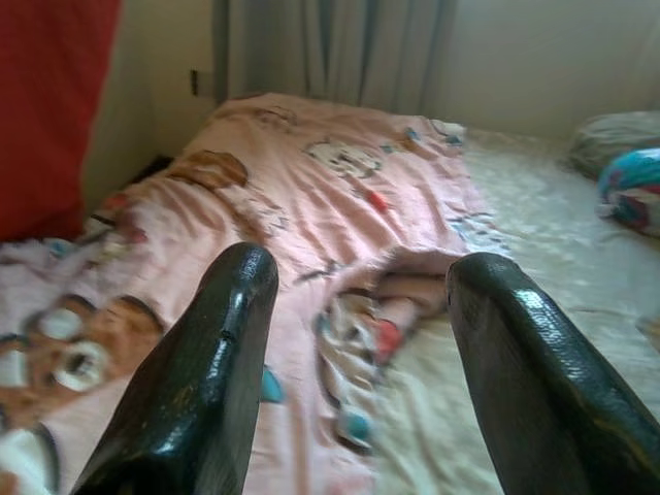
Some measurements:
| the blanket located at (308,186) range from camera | 86 centimeters. |
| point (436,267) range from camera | 62 centimeters. |
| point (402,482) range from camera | 42 centimeters. |
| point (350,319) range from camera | 52 centimeters. |
